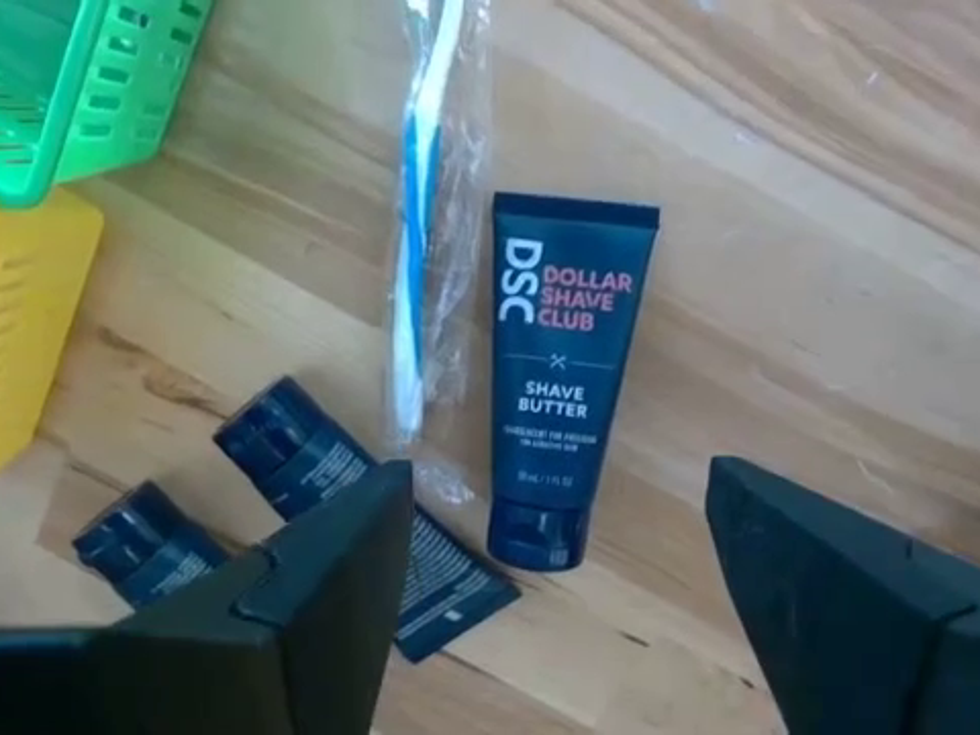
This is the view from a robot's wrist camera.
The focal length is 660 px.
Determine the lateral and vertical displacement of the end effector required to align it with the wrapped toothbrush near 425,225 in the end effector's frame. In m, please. Left 0.04 m, then up 0.03 m
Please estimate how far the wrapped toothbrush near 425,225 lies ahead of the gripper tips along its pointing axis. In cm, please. 10 cm
